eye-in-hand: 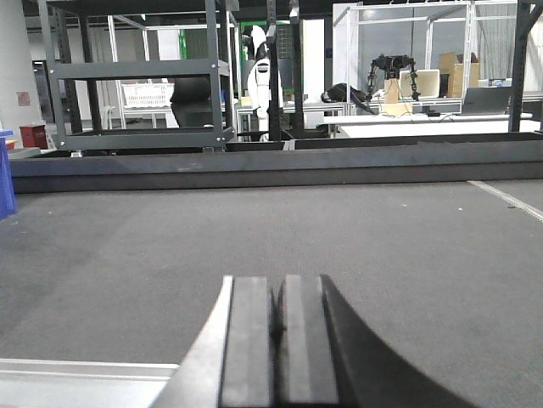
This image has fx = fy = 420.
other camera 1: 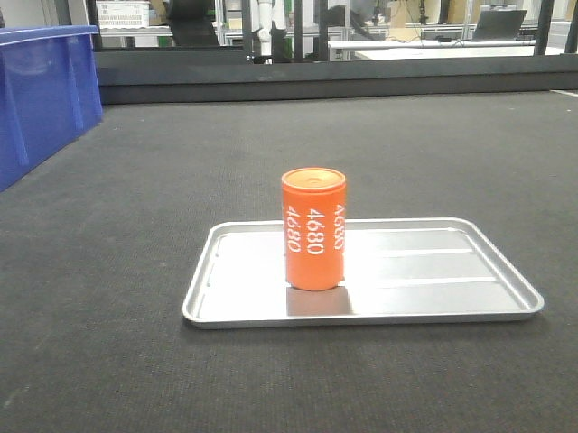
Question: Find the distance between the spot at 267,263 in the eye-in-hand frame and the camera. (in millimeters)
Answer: 575

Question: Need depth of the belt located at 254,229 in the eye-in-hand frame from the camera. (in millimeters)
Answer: 716

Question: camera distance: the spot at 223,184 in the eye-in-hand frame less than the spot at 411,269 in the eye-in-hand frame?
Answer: No

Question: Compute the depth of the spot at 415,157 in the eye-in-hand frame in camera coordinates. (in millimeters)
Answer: 933

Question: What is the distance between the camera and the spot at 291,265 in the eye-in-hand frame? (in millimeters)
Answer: 564

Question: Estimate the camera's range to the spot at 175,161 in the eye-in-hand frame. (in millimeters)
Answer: 985

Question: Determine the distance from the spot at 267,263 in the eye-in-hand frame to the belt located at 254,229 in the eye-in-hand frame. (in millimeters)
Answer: 147

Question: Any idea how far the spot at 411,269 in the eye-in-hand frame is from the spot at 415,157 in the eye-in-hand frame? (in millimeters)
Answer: 455

